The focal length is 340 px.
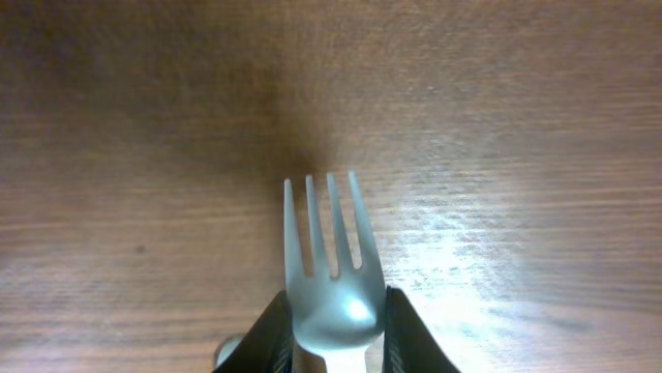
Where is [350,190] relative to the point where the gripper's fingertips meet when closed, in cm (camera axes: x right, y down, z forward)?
(0.8, -3.3, 2.9)

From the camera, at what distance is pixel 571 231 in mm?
136

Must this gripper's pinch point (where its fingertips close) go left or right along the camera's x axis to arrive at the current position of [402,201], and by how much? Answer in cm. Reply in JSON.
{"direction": "right", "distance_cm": 2.9}

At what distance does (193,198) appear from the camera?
0.123 meters

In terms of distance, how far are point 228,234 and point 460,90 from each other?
99mm

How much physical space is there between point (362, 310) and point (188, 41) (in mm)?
96

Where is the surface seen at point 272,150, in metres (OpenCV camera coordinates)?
(-0.019, -0.012, 0.118)

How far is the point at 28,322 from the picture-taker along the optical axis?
13.8 cm

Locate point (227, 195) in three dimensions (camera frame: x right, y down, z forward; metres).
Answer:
(-0.037, 0.004, 0.123)

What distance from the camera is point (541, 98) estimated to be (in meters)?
0.117

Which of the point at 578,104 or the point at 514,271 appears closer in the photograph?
the point at 578,104

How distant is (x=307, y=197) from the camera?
11.6 centimetres

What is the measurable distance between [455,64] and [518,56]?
0.071 ft

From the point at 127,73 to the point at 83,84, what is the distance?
0.050 ft

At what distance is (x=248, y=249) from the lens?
0.131 meters

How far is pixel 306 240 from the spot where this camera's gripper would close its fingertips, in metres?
0.038

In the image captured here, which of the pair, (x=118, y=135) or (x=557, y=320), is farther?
(x=557, y=320)

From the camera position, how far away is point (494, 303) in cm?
14.7

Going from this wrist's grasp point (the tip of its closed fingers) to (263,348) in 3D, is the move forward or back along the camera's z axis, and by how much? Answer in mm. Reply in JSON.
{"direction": "back", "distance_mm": 31}

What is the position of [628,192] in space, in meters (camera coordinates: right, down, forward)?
(0.119, 0.003, 0.131)

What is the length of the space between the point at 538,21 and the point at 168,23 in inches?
4.64

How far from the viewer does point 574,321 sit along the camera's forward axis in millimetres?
153

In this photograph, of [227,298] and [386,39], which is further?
[227,298]

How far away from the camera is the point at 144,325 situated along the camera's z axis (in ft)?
0.463

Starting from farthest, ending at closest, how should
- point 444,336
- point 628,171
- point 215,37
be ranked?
point 444,336, point 628,171, point 215,37

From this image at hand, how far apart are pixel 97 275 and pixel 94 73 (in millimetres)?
78

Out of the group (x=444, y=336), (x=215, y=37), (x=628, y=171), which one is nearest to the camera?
(x=215, y=37)
